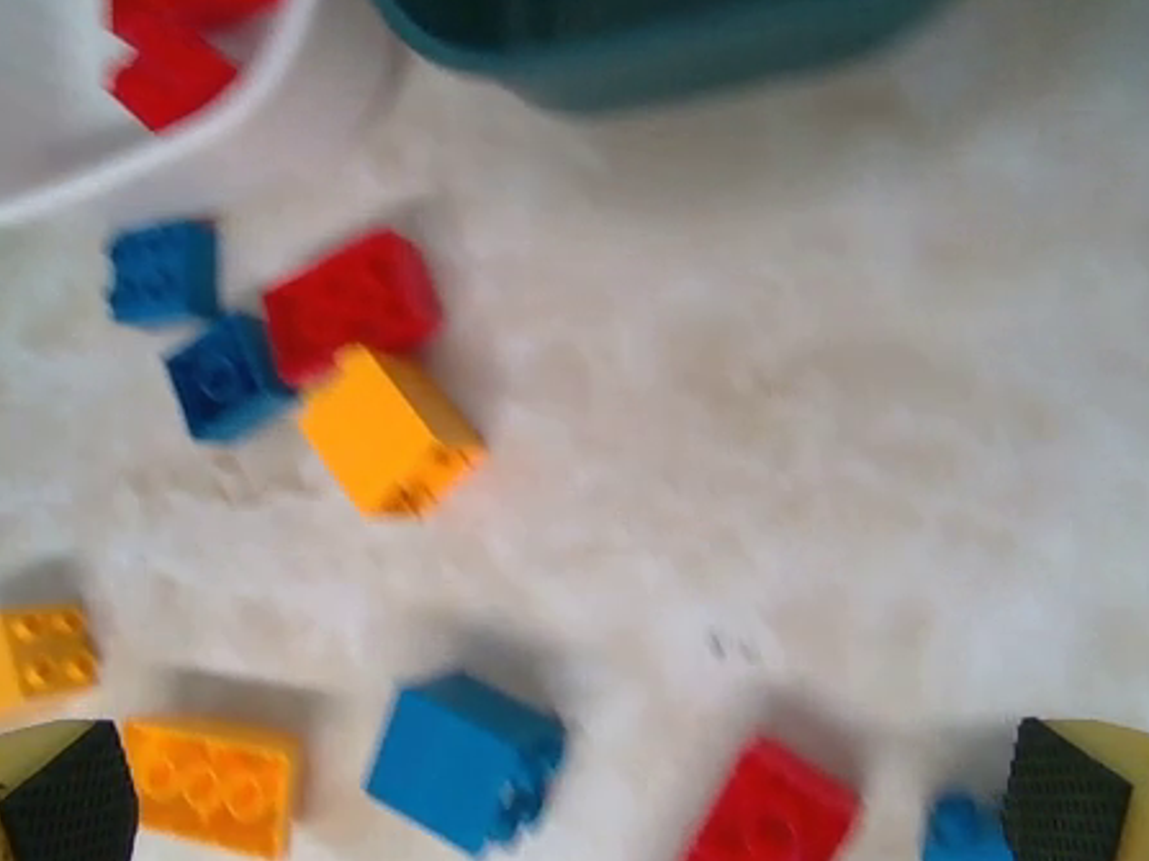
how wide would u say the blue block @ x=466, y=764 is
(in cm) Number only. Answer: 4.9
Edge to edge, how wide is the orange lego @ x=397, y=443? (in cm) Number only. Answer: 4.8
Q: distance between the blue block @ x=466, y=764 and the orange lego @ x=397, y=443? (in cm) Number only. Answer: 8.7
